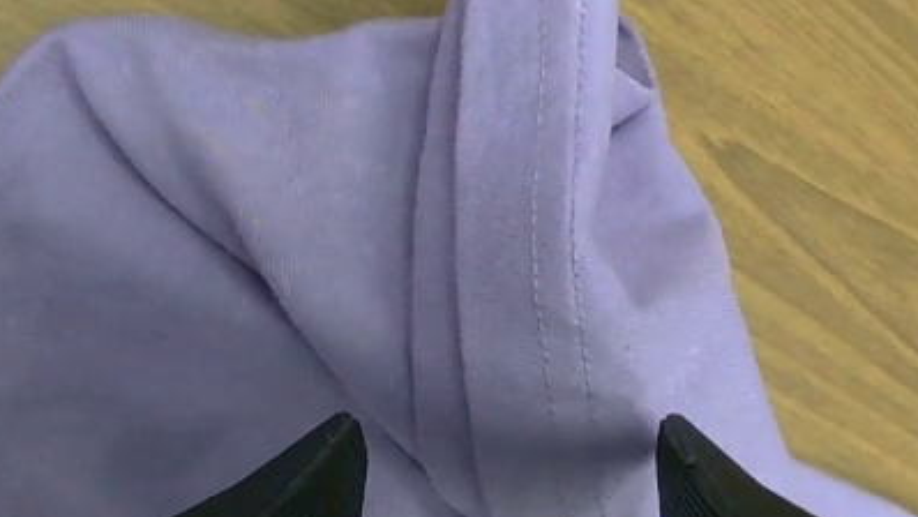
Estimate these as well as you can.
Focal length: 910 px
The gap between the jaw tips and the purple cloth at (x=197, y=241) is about six centimetres.
